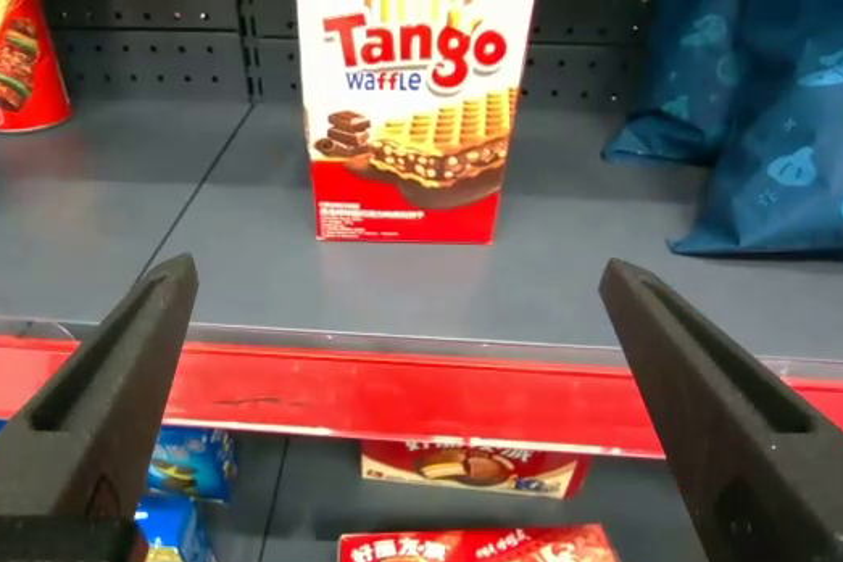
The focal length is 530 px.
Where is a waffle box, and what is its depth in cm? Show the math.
Pixel: (413, 111)
Endpoints: (307, 122), (514, 122)
Apparent size = 514 - 307 = 207 px
Actual size ≈ 10.8 cm
Distance = focal length · actual size / apparent size = 530 · 10.8 / 207 = 27.7 cm
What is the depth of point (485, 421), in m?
0.25
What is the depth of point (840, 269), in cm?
28.6
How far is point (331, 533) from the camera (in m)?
0.60
